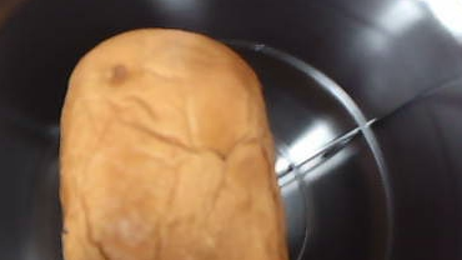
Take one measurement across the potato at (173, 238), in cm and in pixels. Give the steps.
True size: about 4.2 cm
Opposite edges: (64, 250), (284, 227)
Size in pixels = sqrt((284 - 64)^2 + (250 - 227)^2) = 221 px
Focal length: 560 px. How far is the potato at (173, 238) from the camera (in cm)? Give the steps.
Depth = focal length * true size / size in pixels = 560 * 4.2 / 221 = 10.6 cm
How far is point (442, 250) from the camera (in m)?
0.15
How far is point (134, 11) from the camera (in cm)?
15.6
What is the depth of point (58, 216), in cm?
17.1
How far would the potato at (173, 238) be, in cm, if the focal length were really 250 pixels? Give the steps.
Depth = focal length * true size / size in pixels = 250 * 4.2 / 221 = 4.8 cm
